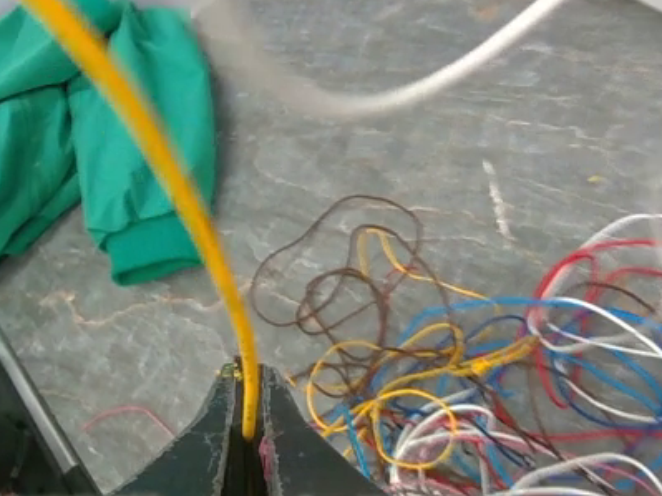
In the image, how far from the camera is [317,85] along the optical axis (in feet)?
1.731

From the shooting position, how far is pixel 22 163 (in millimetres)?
521

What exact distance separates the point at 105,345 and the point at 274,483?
0.422 m

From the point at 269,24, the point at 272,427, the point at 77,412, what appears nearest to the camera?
the point at 272,427

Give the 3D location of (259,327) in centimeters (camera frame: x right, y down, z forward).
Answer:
(-4.8, 5.4, 43.2)

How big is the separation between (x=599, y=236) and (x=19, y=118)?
44.5 cm

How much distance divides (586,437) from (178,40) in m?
0.437

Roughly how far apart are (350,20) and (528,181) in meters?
0.223

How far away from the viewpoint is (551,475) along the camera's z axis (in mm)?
328

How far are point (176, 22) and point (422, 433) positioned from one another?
41.6 centimetres

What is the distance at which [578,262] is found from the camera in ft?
1.256

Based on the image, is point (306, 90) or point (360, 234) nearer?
point (360, 234)

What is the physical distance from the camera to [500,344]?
0.372 m

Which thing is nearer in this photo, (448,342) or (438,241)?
(448,342)

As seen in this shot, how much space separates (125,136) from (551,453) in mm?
365

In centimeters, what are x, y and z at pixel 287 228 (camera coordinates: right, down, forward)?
(-3.2, -1.4, 46.5)

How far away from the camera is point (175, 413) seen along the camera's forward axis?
419mm

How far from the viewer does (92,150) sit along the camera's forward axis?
1.627 ft

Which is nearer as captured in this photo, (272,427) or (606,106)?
(272,427)

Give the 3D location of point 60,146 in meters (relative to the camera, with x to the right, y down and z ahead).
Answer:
(-0.231, -0.087, 0.538)

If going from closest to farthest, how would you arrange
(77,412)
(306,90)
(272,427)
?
(272,427), (77,412), (306,90)

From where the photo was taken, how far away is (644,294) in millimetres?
361

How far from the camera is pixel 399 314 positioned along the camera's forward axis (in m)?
0.403
